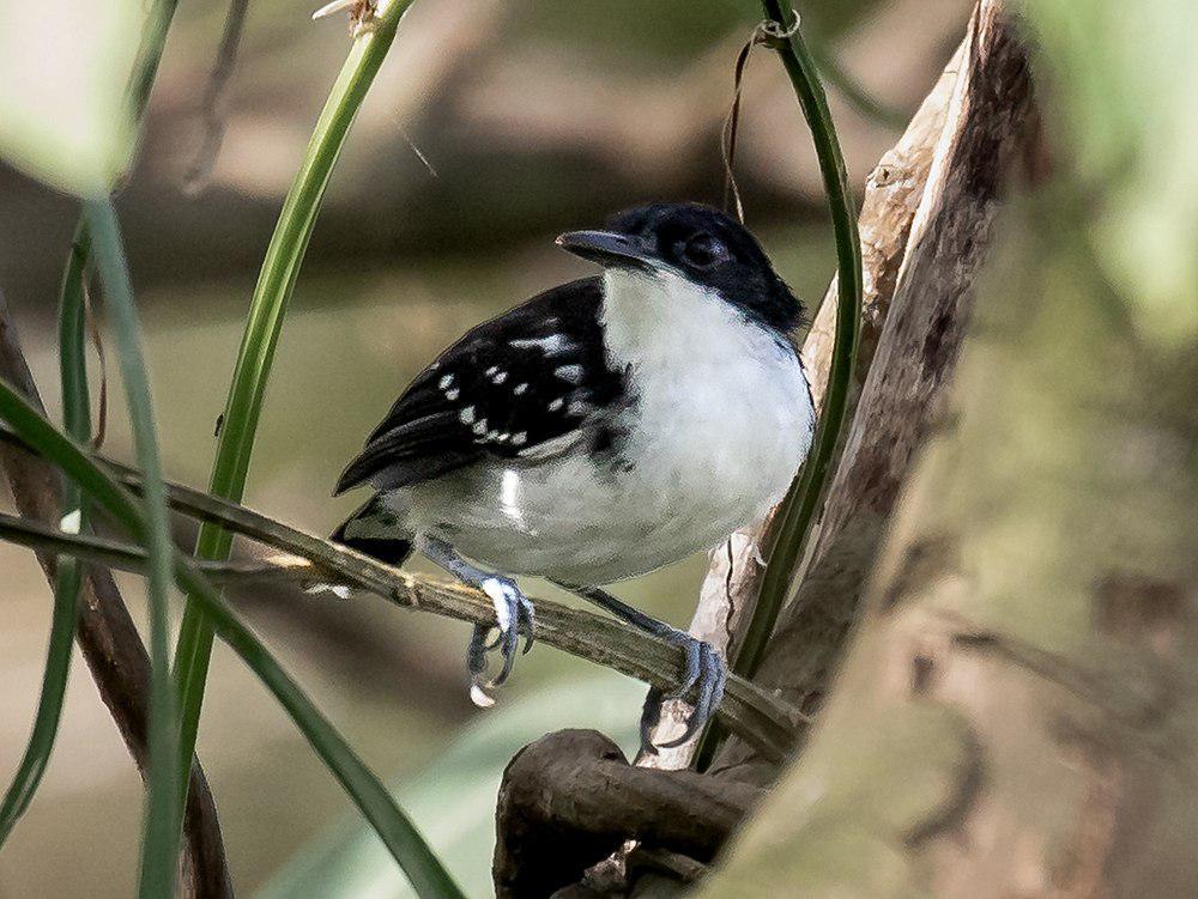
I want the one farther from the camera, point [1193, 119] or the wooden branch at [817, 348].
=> wooden branch at [817, 348]
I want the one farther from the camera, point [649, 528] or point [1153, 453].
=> point [649, 528]
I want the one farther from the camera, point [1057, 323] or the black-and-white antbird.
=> black-and-white antbird
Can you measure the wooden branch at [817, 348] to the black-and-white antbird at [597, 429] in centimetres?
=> 5.0
